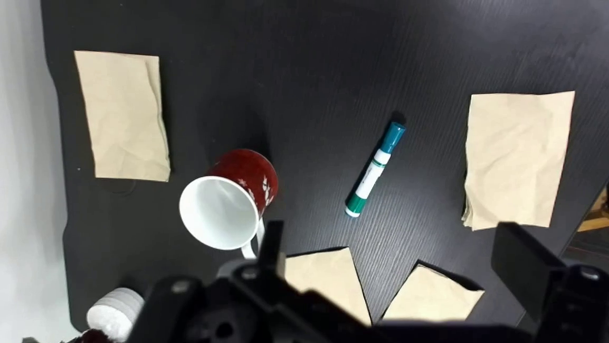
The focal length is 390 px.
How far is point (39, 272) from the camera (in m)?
0.76
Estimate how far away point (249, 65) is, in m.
0.45
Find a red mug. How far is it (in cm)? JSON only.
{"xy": [249, 172], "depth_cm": 44.9}
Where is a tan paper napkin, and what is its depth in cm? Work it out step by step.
Position in the image: (518, 160)
Opposite edges: (465, 158), (564, 163)
Span in pixels = sqrt((564 - 465)^2 + (163 - 158)^2) = 99 px
Real span: about 11.0 cm
Distance from the camera = focal length * real span / span in pixels = 390 * 11.0 / 99 = 43.3 cm
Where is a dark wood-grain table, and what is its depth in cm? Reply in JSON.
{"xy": [302, 58], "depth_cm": 44.0}
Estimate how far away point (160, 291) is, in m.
0.10
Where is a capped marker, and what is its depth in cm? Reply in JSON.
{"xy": [373, 172], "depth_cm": 46.9}
